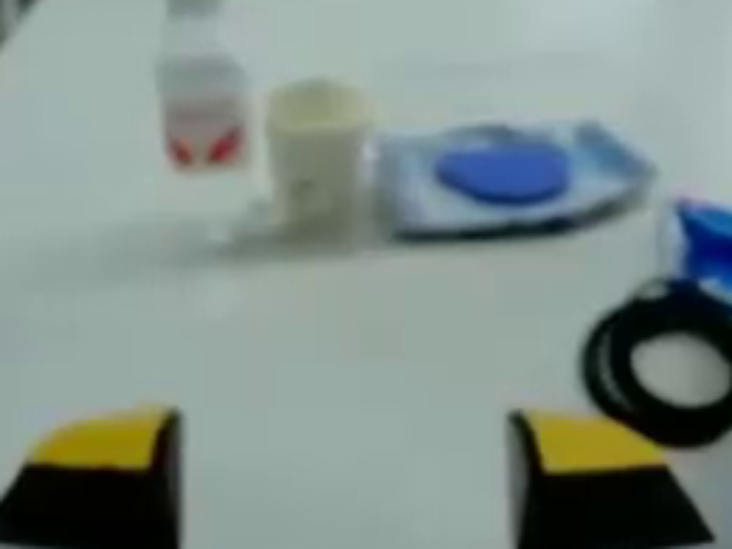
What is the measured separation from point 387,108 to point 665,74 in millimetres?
365

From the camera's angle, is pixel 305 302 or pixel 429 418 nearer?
pixel 429 418

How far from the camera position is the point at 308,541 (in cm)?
24.6

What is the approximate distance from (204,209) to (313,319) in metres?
0.126

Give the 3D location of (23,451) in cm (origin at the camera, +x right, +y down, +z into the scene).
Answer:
(-16.8, 9.7, 25.9)

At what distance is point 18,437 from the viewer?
0.264 meters

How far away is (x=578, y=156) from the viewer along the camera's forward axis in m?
0.462

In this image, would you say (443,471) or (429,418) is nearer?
(443,471)

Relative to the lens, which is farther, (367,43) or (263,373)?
(367,43)

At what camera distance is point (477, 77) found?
22.86 inches

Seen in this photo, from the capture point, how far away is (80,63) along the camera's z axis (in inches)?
22.66

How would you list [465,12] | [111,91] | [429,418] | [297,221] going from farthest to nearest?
[465,12] > [111,91] > [297,221] > [429,418]

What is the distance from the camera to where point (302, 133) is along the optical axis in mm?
340

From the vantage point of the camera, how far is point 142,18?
0.671 m

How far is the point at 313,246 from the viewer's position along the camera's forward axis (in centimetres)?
38.5

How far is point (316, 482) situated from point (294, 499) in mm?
13

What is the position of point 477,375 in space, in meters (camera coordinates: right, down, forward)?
(0.059, 0.055, 0.317)

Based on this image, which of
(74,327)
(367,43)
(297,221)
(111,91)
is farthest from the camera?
(367,43)

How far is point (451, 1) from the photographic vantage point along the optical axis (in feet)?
2.477

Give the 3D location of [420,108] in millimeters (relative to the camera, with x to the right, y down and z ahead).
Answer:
(50, -149, 526)

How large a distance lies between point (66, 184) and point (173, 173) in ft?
0.283

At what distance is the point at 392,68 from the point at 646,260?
0.326m

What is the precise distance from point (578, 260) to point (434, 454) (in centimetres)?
17.8
